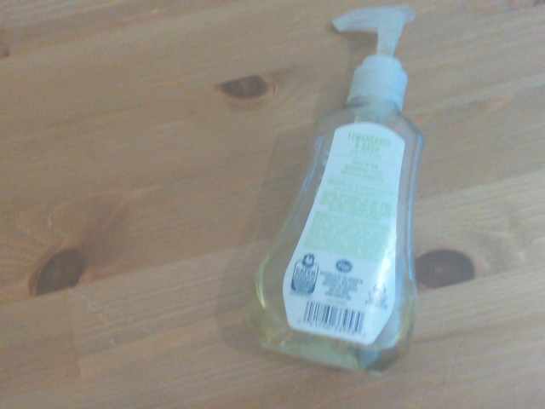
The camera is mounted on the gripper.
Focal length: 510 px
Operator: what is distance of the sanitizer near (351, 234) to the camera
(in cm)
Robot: It's 23.6 cm away.
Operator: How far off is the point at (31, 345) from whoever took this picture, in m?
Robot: Estimated at 0.258 m.
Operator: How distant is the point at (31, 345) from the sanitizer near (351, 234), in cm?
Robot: Roughly 16.7 cm.
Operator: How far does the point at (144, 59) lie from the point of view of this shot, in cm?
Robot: 29.5 cm or so.
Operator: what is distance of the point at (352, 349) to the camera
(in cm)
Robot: Roughly 23.1 cm from the viewpoint.
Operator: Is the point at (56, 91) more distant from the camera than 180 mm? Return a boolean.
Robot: True
